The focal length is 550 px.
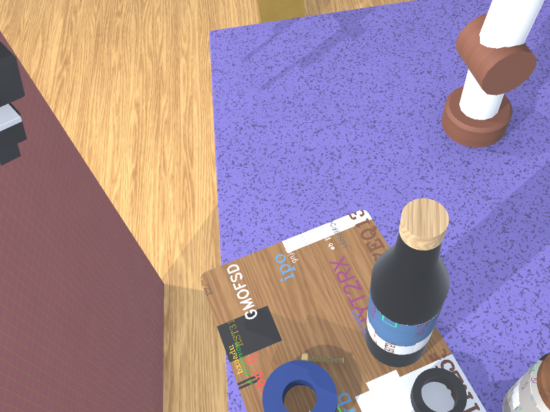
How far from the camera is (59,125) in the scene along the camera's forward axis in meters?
0.973

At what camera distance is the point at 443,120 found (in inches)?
26.51

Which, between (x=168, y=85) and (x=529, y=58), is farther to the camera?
(x=168, y=85)

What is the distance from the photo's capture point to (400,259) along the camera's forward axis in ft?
1.280

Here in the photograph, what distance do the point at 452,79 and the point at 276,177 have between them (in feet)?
0.894

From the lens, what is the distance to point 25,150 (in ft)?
2.736

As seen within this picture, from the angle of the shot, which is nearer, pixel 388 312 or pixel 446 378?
pixel 388 312

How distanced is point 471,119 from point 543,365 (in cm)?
32.0

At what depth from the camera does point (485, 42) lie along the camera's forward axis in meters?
0.562

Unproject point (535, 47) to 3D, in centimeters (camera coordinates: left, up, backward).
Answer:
(-35.0, 21.3, -74.3)

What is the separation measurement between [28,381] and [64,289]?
18.2 cm

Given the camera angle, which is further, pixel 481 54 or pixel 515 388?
pixel 481 54

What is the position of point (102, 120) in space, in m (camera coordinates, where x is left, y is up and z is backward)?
(0.593, 0.295, -1.911)

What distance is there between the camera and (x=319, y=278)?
59.4 cm

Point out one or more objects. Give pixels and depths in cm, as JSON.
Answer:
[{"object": "bolt", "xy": [321, 358], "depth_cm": 54.1}, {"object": "bottle", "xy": [408, 286], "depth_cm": 40.3}]

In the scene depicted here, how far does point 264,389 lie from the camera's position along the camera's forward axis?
1.702ft

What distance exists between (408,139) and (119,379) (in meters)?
0.756

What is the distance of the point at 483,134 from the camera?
0.641 m
